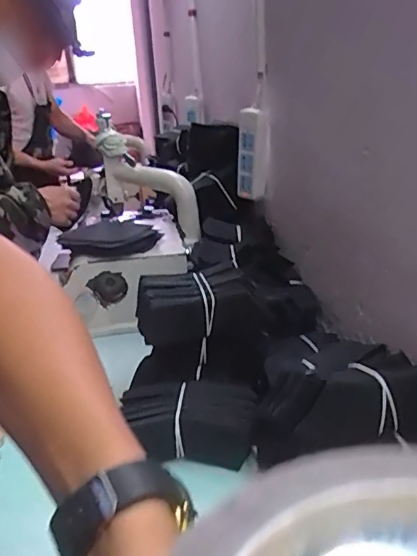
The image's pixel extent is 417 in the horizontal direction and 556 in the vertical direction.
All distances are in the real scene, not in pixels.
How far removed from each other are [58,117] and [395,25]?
1.96 metres

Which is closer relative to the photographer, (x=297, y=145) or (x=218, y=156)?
(x=297, y=145)

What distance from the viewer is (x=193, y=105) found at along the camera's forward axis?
1.59 metres

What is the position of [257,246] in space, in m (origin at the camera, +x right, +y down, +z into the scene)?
(0.090, -0.058, 0.907)

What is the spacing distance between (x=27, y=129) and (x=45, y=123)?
7.5 centimetres

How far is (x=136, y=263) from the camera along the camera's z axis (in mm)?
905

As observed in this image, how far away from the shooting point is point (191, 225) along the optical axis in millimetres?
1049

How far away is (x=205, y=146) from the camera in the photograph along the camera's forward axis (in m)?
1.08

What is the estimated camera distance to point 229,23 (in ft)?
3.80

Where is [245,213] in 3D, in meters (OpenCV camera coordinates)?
(0.077, -0.134, 1.042)

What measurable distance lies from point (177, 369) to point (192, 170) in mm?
612

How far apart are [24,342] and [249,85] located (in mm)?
907

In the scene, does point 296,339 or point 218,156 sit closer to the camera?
point 296,339

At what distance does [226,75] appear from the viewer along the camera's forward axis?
4.072 ft

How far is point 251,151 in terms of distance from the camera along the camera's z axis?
100.3cm

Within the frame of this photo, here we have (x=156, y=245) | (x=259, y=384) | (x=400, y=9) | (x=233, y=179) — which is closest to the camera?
(x=400, y=9)

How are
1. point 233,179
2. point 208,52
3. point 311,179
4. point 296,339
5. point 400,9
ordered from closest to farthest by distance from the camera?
point 400,9 < point 296,339 < point 311,179 < point 233,179 < point 208,52

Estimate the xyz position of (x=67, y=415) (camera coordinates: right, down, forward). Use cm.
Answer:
(-7.0, 6.8, 24.4)

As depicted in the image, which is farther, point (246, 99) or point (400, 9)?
point (246, 99)

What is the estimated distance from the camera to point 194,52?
1.56 metres

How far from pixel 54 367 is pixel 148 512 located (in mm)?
96

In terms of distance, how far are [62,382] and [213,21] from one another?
4.233 ft

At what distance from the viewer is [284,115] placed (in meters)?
0.90
